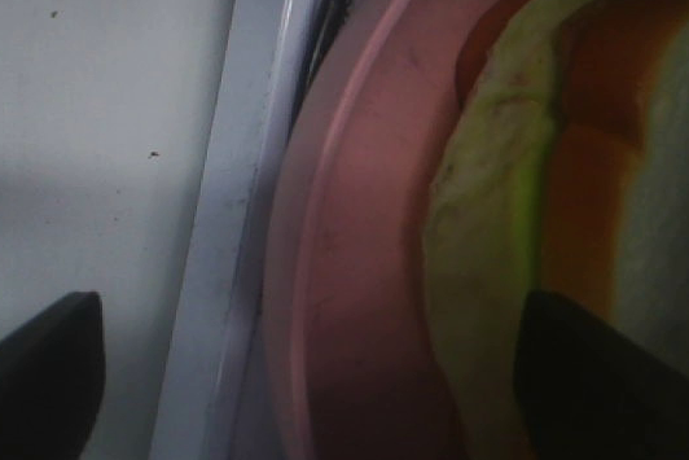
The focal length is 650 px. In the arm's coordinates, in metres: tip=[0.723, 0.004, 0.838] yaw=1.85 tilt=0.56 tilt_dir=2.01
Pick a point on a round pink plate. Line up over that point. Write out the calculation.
Round pink plate: at (363, 403)
Going straight down, the gripper lands at: (297, 324)
Offset right in the picture ≈ 0.036 m
Offset up in the picture ≈ -0.046 m
Picture right, in the arm's axes = (cos(yaw), sin(yaw)) = (cos(1.85), sin(1.85)) = (-0.276, 0.961)
Picture up, in the arm's axes = (-sin(yaw), cos(yaw)) = (-0.961, -0.276)
Move = offset right × picture right + offset up × picture up = 0.036 × (-0.276, 0.961) + (-0.046) × (-0.961, -0.276) = (0.034, 0.047) m
Target = tip + move = (0.723, 0.004) + (0.034, 0.047) = (0.757, 0.051) m
Length of the move = √(0.034² + 0.047²) = 0.058 m
Lined up before the move (within 0.02 m)? 0.058 ≥ 0.02, so no
